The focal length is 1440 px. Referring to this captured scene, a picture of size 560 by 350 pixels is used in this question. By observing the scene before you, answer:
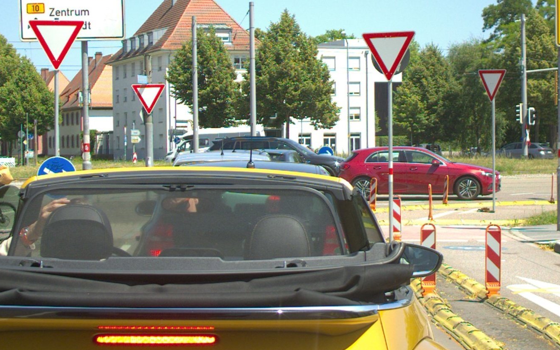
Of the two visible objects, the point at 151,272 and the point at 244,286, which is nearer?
the point at 244,286

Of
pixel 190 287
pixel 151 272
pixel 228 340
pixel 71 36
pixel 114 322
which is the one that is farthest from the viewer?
pixel 71 36

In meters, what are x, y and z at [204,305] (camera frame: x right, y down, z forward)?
(-0.20, 0.33, 3.73)

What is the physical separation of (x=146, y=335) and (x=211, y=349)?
21cm

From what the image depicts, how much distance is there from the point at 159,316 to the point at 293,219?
1142mm

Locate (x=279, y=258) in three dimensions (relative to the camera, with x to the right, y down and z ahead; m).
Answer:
(0.00, 0.27, 4.63)

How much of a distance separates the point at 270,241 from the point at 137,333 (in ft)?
3.99

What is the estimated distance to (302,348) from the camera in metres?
3.44

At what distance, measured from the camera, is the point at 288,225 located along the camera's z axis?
4640mm

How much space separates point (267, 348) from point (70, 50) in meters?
18.3

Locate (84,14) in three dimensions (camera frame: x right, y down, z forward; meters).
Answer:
(-3.44, -2.81, 25.36)

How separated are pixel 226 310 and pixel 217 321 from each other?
2.9 inches

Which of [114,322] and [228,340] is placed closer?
[228,340]

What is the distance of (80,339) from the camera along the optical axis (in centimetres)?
334

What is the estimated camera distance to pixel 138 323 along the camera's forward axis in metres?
3.59

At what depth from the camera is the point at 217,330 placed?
355 cm

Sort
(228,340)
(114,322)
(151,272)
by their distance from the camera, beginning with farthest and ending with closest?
(151,272) > (114,322) > (228,340)

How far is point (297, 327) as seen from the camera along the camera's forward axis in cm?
366

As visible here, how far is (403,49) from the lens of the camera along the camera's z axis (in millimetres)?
21486

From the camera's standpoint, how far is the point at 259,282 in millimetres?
3832

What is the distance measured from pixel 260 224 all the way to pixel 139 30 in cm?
2359

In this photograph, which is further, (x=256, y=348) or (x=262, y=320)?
(x=262, y=320)

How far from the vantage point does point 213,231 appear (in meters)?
4.64
